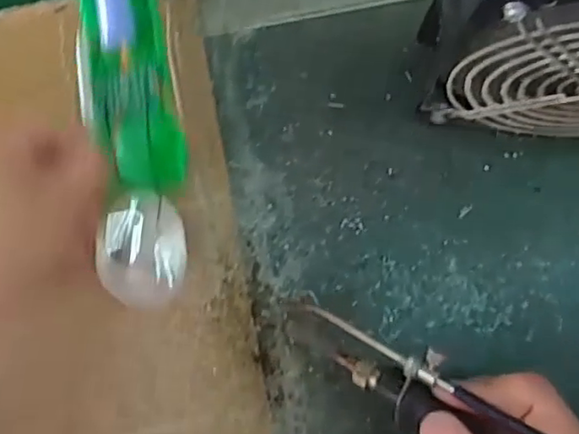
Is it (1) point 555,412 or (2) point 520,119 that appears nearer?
(1) point 555,412

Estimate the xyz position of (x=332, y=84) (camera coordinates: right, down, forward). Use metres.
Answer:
(0.026, -0.078, 0.351)

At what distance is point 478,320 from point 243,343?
0.410 ft

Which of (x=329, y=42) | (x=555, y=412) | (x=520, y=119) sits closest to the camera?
(x=555, y=412)

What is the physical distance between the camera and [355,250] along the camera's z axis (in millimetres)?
338

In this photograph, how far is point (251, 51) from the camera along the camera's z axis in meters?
0.349

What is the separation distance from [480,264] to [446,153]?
0.064 metres

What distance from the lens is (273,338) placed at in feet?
1.080

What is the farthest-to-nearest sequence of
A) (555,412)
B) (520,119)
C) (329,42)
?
(329,42)
(520,119)
(555,412)

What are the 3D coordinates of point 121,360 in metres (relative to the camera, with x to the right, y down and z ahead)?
(-0.086, 0.072, 0.325)

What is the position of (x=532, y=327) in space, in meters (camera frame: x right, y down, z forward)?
(0.129, 0.057, 0.330)

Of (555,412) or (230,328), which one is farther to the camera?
(230,328)

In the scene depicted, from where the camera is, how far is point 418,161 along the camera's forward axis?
13.46 inches

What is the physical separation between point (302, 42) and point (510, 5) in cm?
16.3

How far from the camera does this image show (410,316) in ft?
1.090

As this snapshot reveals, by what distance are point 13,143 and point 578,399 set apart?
302 mm

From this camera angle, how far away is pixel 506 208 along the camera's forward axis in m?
0.338

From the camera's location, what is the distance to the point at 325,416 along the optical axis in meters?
0.327

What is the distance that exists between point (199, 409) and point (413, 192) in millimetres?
160

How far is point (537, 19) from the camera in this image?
0.722 ft

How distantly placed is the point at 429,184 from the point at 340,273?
7.0 centimetres

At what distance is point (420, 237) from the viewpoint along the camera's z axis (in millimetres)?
339
